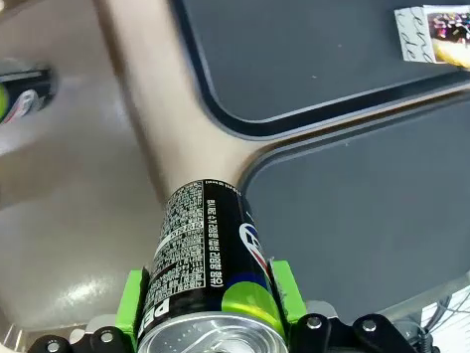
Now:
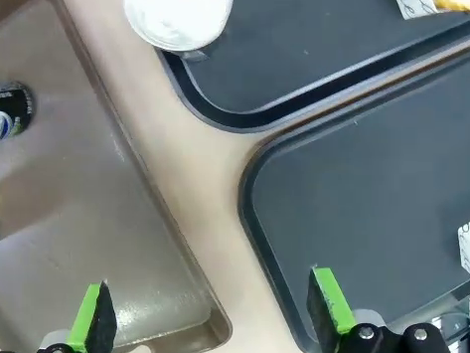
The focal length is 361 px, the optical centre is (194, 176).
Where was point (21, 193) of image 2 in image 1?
[28, 168]
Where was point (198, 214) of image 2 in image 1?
hidden
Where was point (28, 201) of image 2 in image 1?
[34, 176]
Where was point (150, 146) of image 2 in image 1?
[162, 140]
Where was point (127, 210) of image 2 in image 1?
[131, 196]
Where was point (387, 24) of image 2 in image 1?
[387, 62]
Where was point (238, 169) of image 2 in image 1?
[238, 171]
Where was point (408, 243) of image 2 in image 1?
[376, 254]
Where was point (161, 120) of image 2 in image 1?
[176, 118]
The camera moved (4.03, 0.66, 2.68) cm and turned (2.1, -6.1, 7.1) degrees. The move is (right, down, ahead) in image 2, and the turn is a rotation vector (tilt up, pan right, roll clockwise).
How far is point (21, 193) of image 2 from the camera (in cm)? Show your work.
Match in image 1: (28, 168)
Lens distortion: too large to triangulate
Depth ≈ 32.5 cm
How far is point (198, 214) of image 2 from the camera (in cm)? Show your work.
Match in image 1: hidden, so can't triangulate
Depth ≈ 32.3 cm
